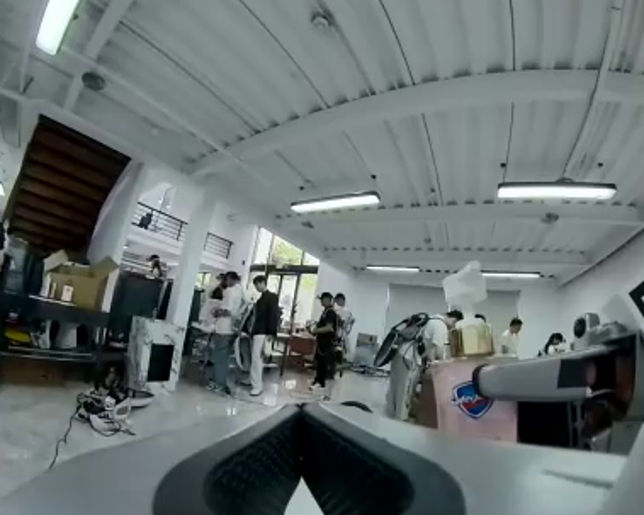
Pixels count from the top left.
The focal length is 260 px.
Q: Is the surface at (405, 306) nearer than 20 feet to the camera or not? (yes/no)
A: yes
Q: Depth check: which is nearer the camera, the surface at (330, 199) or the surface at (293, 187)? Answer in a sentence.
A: Depth-wise, of the surface at (330, 199) and the surface at (293, 187), the nearer is the surface at (330, 199).
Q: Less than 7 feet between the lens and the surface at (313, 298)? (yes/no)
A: no
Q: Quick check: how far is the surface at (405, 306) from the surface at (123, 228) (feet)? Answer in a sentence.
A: The straight-line distance between the surface at (405, 306) and the surface at (123, 228) is 15.3 feet.
